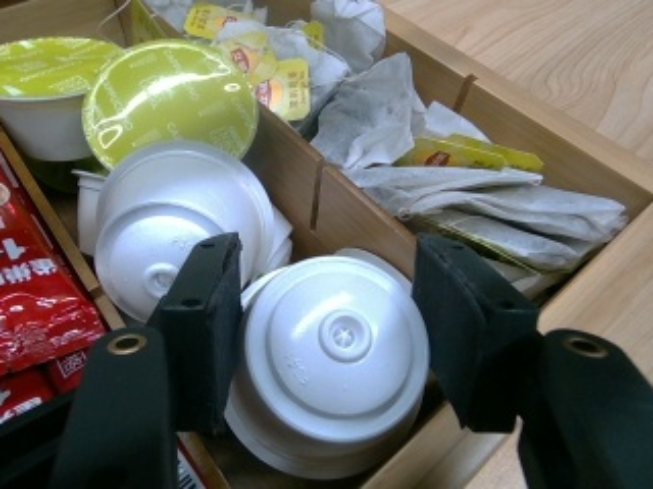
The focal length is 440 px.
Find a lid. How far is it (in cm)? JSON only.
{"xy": [170, 92], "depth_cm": 13.7}
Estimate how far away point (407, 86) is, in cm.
14.9
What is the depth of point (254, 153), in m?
0.155
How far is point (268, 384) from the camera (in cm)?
7.8
